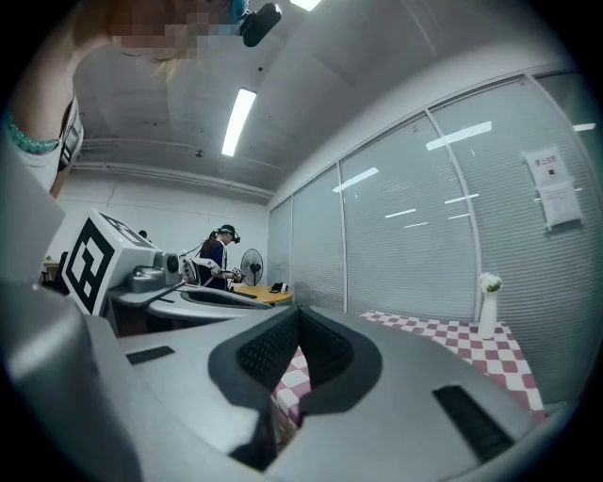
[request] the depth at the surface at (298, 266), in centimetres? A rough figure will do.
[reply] 208 centimetres
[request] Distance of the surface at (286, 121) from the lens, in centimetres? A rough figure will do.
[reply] 217 centimetres
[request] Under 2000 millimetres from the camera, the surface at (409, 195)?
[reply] Yes
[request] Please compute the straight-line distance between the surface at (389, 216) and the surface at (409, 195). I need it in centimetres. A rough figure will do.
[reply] 23 centimetres
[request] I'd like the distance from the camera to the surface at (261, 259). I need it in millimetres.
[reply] 2895 millimetres
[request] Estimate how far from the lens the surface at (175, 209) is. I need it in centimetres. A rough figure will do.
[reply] 240 centimetres
